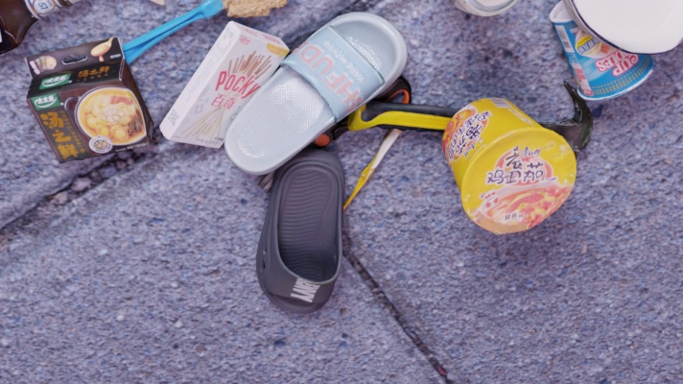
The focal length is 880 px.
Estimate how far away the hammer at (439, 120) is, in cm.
108.8
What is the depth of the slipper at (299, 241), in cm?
111.0
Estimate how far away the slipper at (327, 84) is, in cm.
100.3
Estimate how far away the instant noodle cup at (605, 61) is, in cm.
104.3
